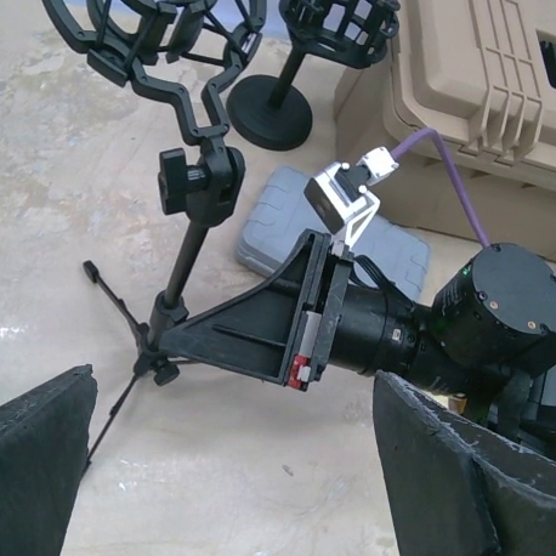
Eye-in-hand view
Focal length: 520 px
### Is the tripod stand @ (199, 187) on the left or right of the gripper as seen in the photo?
The tripod stand @ (199, 187) lies to the gripper's left.

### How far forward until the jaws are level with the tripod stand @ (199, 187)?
Counting only the direction the gripper points, the tripod stand @ (199, 187) is ahead of the jaw tips by 91 millimeters.

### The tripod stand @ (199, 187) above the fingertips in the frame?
Yes.

